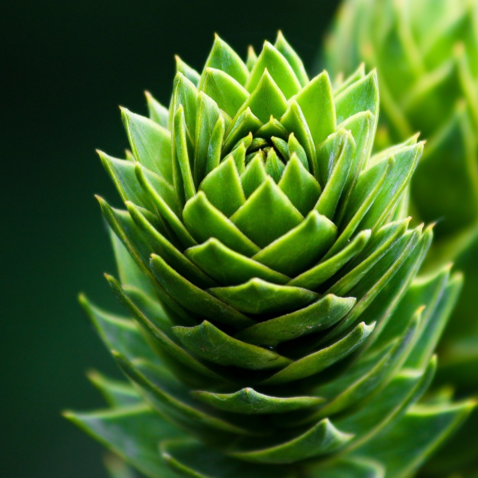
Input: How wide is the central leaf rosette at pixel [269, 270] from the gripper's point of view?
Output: I'd say 8.2 cm.
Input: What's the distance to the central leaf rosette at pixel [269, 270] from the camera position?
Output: It's 18.5 cm away.
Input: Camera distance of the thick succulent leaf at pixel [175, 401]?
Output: About 20.1 cm.
